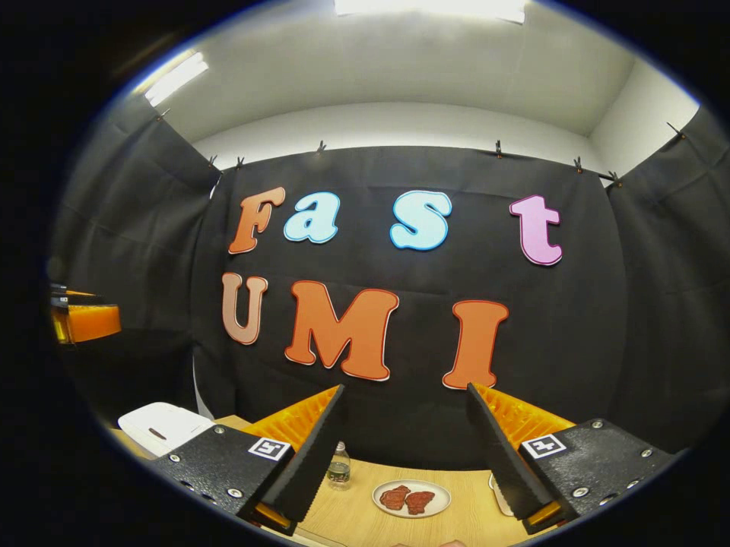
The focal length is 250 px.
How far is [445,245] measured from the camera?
0.679 m

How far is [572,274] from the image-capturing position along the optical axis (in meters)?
0.544

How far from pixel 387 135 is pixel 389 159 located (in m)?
0.555

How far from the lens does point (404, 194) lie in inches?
29.82

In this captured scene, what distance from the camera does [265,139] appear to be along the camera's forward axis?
1.413 metres

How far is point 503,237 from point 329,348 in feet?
2.120

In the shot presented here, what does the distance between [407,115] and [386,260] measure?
1239 millimetres

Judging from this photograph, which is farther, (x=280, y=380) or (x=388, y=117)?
(x=388, y=117)

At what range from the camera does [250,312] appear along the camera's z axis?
807 millimetres

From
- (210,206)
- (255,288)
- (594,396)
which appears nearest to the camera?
(594,396)

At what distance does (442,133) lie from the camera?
113.4 cm

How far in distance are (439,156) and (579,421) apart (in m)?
1.161

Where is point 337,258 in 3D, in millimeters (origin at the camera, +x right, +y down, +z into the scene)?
(-87, -52, 755)

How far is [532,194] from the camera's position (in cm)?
65.4

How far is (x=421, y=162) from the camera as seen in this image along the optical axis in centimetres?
78.8

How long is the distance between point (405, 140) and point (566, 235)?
1.001 m

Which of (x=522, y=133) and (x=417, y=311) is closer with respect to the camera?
(x=417, y=311)

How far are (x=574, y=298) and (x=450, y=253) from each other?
0.424m

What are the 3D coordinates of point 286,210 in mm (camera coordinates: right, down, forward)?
(-307, -268, 874)

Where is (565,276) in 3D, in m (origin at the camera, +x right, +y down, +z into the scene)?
(0.594, 0.008, 0.550)

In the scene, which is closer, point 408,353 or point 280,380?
point 408,353

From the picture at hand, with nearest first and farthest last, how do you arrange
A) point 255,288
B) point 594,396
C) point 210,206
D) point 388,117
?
1. point 594,396
2. point 255,288
3. point 210,206
4. point 388,117

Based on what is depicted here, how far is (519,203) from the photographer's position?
2.168ft
